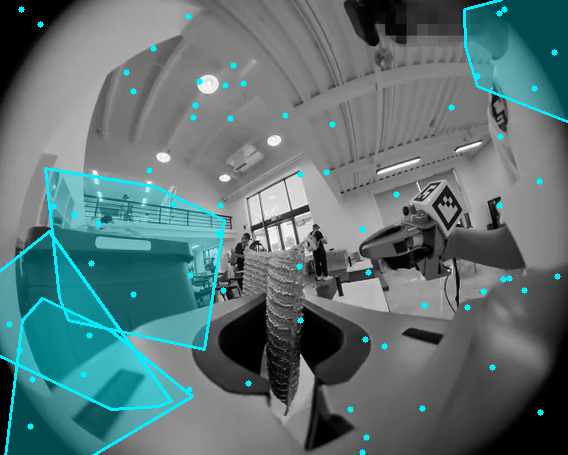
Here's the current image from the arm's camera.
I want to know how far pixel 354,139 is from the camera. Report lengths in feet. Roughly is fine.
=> 6
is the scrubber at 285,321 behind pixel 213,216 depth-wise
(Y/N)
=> N
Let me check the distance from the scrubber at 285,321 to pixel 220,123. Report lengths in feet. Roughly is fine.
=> 17
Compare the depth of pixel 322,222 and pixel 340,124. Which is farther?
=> pixel 322,222
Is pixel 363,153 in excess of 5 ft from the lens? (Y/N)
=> Y
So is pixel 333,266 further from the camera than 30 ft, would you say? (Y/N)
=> N
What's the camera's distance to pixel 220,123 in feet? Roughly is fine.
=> 12
